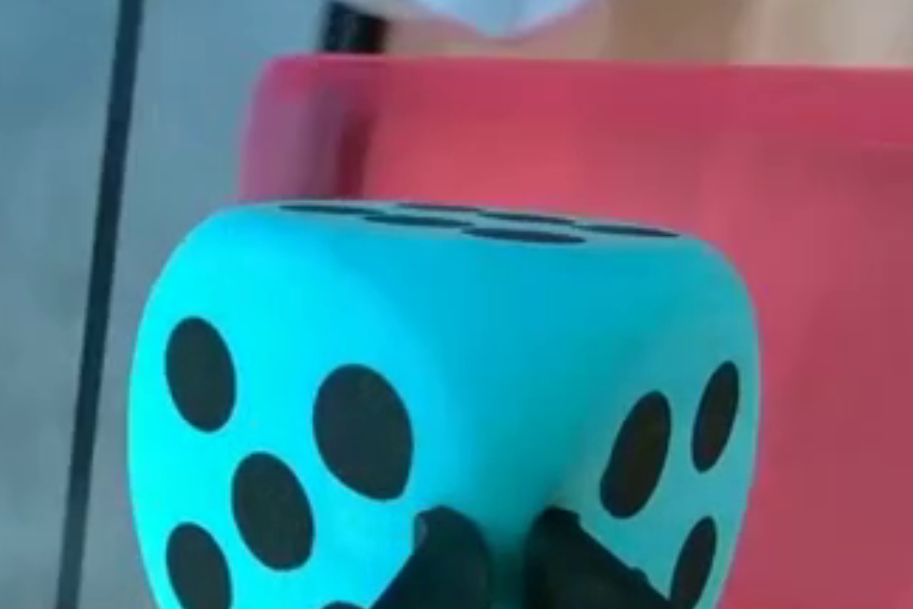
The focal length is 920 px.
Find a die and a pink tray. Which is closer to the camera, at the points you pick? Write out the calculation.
Die: at (415, 356), depth ≈ 10.4 cm
Pink tray: at (872, 184), depth ≈ 27.6 cm
Comparison: 10.4 < 27.6
Closer to the camera: die
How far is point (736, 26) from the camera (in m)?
0.30
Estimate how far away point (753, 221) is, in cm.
29.6
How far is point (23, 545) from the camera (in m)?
1.98
